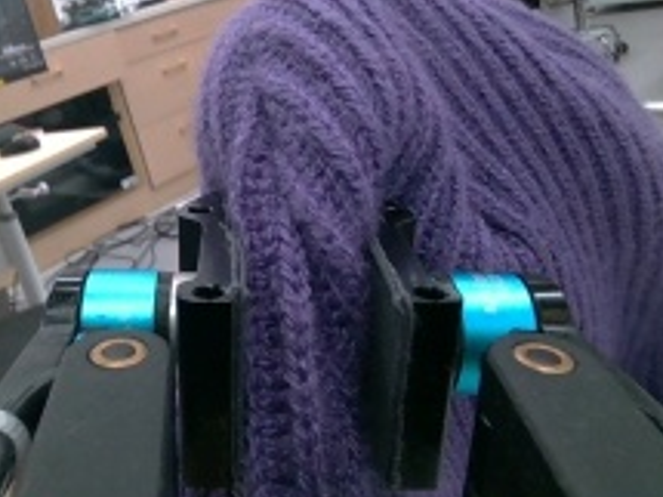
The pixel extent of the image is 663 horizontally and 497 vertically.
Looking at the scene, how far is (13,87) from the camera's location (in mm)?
2314

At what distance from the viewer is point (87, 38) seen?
2535 millimetres

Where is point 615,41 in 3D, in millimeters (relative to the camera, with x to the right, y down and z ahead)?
(1460, -1087, 3714)

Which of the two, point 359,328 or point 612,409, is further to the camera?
point 359,328

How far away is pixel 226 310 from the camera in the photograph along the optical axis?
0.08 metres

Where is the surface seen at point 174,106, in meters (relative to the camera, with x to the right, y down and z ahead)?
(-0.712, -0.641, 2.930)

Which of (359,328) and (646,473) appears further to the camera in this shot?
(359,328)

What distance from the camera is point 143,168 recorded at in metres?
2.86

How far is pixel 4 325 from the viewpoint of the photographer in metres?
1.19

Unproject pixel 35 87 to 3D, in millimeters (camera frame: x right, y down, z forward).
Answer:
(-1128, -612, 2386)

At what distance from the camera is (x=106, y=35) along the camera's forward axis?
2.60 meters

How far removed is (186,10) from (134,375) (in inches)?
122.74

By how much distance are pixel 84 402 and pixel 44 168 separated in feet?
4.96

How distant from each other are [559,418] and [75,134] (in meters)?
1.71

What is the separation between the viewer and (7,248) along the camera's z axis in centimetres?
180.3

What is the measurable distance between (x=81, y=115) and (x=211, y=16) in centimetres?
81.5

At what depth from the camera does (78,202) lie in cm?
268.2

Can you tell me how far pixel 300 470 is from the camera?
3.49 inches

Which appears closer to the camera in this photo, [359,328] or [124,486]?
[124,486]

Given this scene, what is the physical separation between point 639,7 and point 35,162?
4.18 metres
